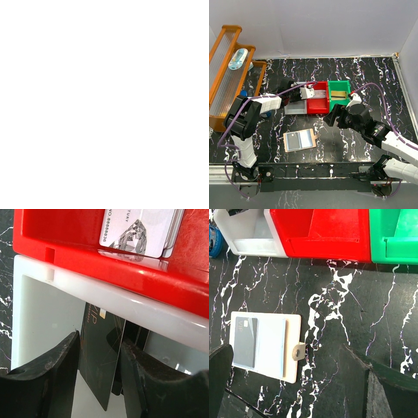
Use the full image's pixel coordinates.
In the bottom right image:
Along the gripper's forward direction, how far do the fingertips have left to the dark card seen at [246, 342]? 12.6 cm
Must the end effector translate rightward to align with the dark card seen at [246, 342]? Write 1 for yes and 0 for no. 0
